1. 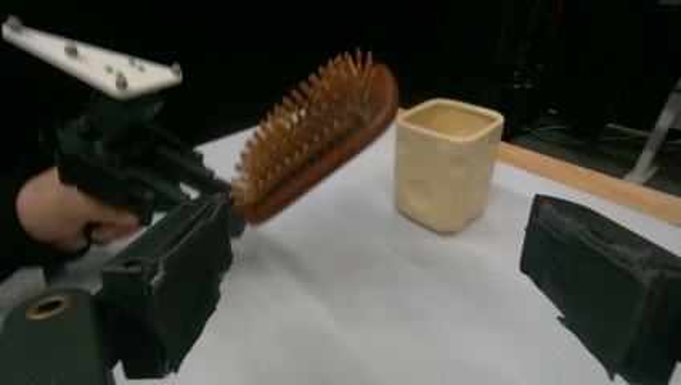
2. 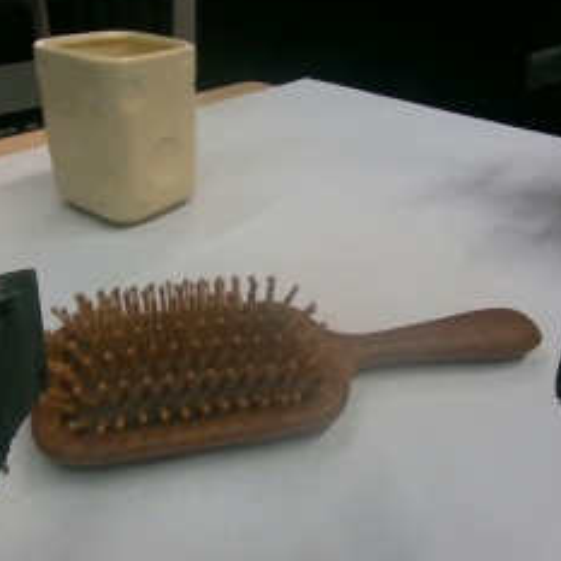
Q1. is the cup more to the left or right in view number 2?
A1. Left

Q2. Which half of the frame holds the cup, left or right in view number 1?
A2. Right

